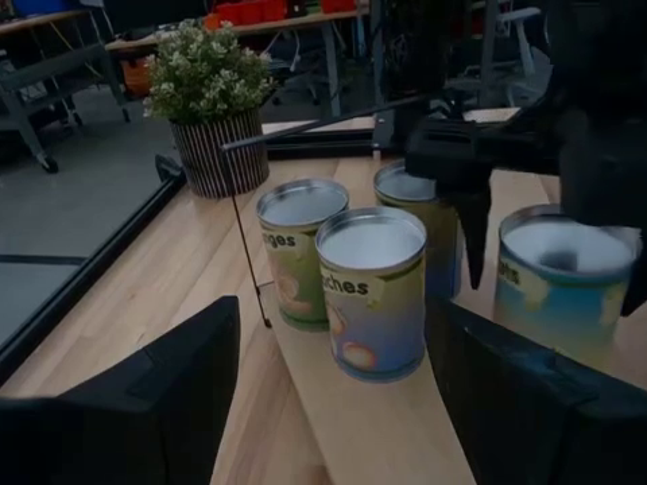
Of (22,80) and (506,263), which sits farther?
(22,80)

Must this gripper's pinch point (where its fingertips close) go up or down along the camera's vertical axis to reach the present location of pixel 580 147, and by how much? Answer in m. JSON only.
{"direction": "up", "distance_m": 0.057}

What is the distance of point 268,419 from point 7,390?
0.252m

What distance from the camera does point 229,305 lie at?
3.87 inches

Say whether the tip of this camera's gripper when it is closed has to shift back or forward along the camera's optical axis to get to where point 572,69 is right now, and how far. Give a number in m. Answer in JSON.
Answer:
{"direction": "forward", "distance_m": 0.084}

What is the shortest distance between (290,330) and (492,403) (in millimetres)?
276

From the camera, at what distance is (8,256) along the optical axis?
228.1 cm

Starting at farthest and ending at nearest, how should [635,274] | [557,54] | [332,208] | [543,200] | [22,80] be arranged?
[22,80], [543,200], [332,208], [635,274], [557,54]

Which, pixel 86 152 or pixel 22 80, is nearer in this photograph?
pixel 22 80

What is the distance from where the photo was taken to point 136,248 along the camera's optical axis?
55.9 centimetres

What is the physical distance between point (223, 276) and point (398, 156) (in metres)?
0.345

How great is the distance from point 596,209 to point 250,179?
0.536 m

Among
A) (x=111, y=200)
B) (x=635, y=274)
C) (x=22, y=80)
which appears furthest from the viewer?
(x=22, y=80)

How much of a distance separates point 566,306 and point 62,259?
2461mm

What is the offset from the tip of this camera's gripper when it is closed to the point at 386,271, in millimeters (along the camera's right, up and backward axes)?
(30, 4, -138)

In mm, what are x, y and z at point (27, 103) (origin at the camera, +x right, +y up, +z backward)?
(-2384, 1125, -3377)

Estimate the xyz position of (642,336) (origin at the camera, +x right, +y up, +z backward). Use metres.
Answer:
(0.256, -0.075, -0.360)

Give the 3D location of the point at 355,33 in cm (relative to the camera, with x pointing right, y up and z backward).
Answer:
(23.5, 158.9, -332.7)

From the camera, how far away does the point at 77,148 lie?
3601 mm

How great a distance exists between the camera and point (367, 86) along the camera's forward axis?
3.486 meters

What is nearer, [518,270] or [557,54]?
[557,54]

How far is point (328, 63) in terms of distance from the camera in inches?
122.58

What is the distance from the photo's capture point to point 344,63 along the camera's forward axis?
11.225ft

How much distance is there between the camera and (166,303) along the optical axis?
460 mm

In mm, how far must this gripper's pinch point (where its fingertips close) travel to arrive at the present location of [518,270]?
169

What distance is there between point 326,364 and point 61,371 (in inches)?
10.30

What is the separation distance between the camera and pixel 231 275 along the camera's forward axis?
489 millimetres
